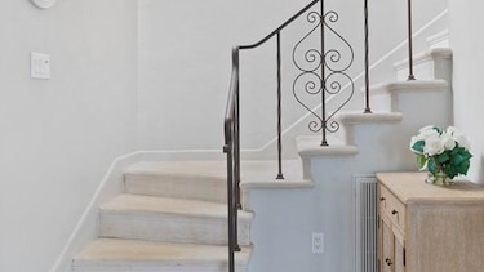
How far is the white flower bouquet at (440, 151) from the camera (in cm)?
229.7
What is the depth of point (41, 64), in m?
2.434
